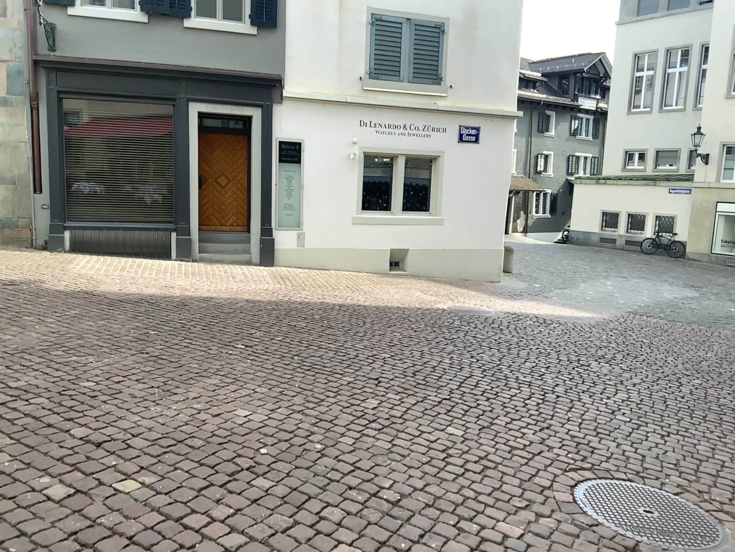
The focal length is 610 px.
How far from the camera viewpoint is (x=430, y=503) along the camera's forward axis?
2.92 metres

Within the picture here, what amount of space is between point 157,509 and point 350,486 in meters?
0.91

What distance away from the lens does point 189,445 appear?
3180 millimetres

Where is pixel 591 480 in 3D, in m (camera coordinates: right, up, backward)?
(1.30, -1.15, -3.45)

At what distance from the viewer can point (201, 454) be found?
3096mm

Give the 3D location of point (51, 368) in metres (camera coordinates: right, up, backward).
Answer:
(-2.10, -0.62, -4.16)

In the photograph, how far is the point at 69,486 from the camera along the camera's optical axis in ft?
8.62

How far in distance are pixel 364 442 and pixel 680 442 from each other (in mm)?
2279

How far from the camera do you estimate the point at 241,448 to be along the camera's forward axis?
3230 mm

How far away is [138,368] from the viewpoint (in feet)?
14.4

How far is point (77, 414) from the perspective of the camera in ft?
11.2

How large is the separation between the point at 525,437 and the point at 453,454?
688 mm

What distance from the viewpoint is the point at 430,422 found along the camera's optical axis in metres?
4.03

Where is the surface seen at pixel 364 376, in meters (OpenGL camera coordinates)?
(0.03, -0.81, -4.93)

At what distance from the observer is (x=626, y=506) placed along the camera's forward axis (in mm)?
3201
